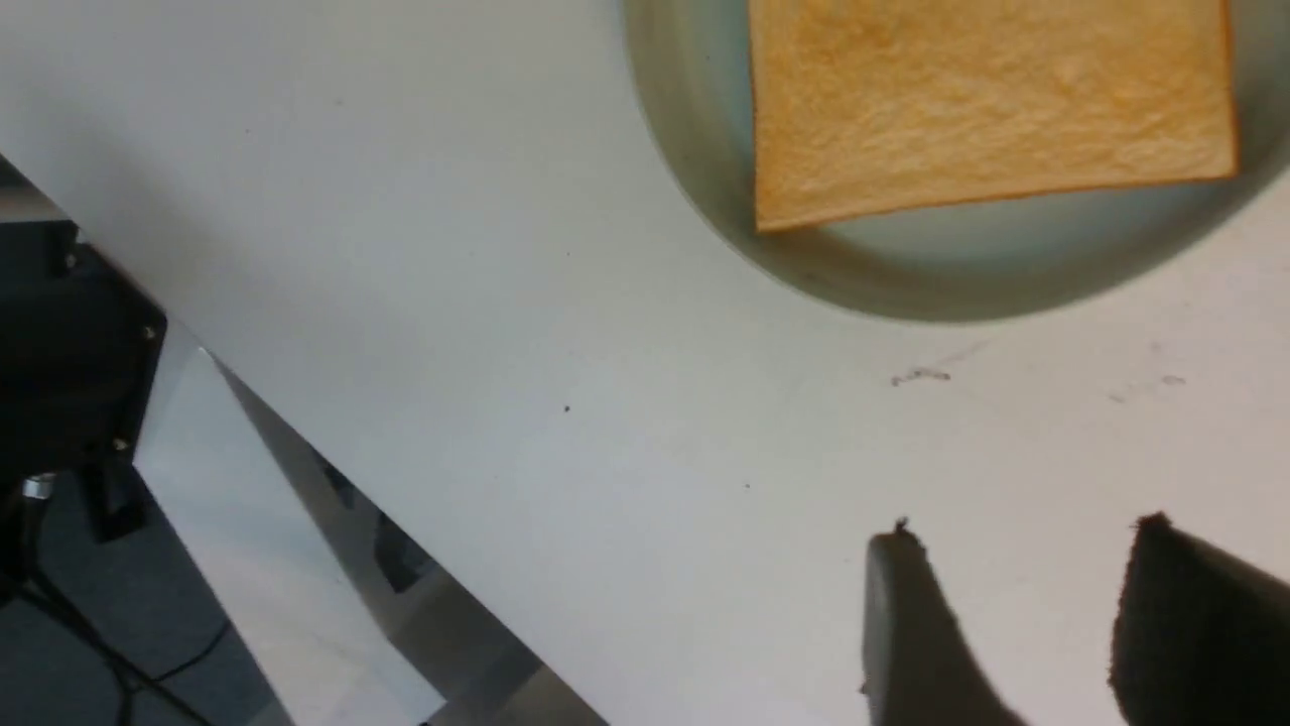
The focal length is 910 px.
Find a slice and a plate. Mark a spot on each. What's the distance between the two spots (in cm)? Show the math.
Slice: at (942, 102), depth ≈ 22.4 cm
Plate: at (988, 260), depth ≈ 24.8 cm
Gap across the image ≈ 4.1 cm
Depth gap = 24.8 - 22.4 = 2.4 cm
Distance = sqrt(gap across the image^2 + depth gap^2) = sqrt(4.1^2 + 2.4^2) = 4.8 cm
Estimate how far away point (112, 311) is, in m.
0.472
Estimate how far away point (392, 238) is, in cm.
37.1
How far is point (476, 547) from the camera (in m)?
0.377
